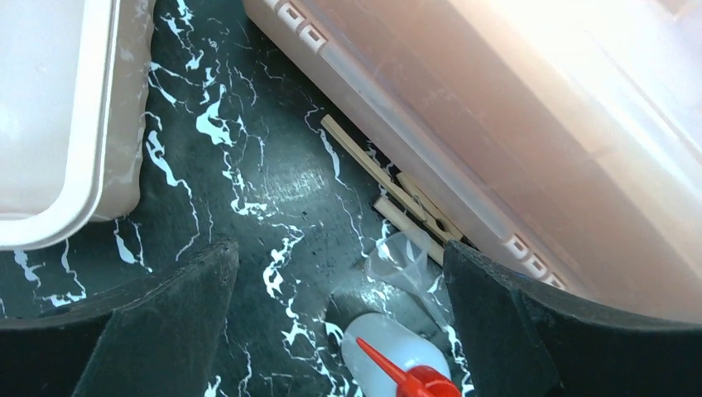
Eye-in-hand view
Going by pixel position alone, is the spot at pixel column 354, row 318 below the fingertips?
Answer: yes
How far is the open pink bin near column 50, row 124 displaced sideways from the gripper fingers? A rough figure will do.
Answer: left by 24 cm
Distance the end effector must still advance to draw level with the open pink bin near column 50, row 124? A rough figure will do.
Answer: 16 cm
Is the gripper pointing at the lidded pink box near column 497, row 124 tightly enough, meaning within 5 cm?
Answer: no
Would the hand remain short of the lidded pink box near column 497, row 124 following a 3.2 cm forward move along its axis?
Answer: yes
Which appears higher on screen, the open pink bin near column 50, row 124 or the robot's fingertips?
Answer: the open pink bin near column 50, row 124
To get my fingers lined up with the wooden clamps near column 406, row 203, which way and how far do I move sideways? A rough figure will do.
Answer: right by 6 cm
